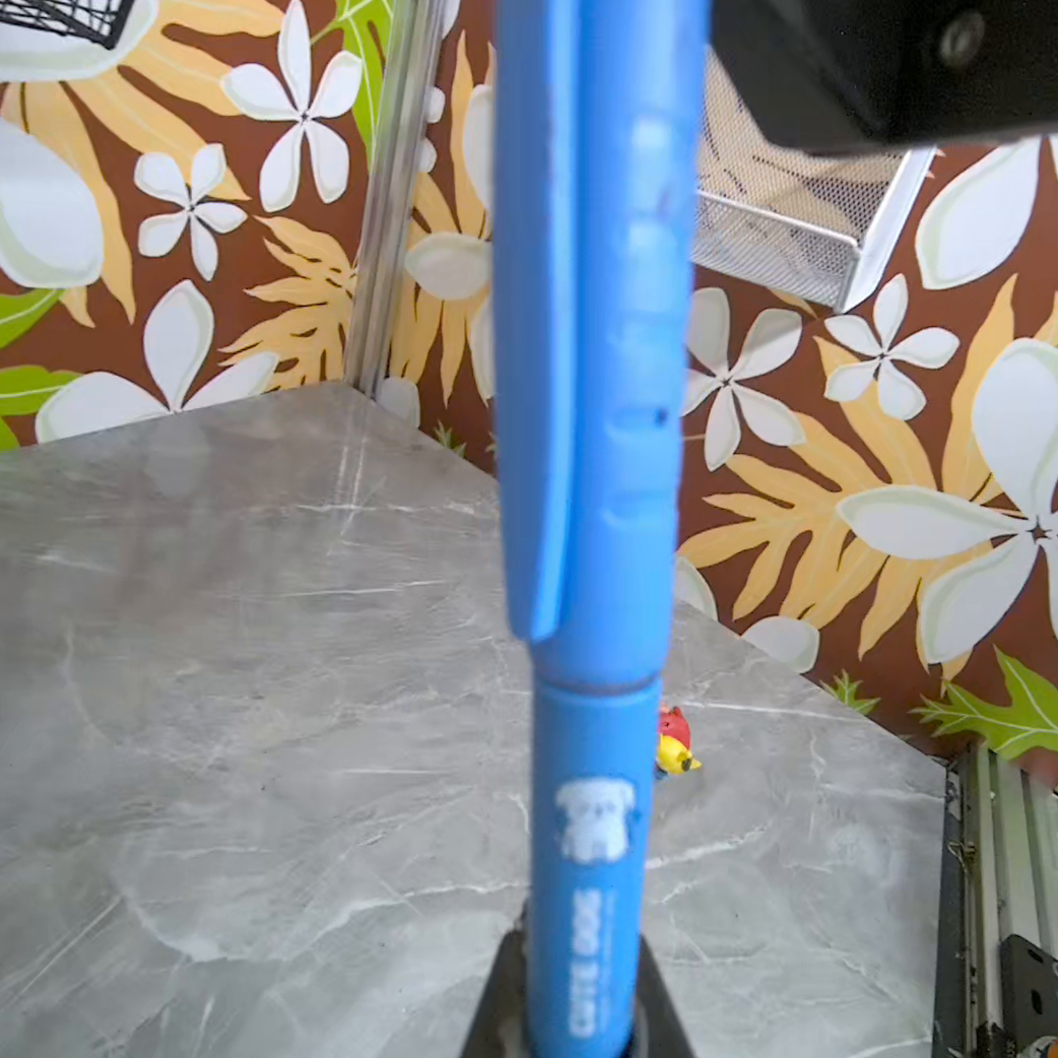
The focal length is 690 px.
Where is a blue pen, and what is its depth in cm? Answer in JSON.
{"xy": [603, 51], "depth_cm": 4.5}
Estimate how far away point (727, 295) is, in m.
0.590
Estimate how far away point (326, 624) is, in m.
0.471
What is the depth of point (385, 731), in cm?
42.1
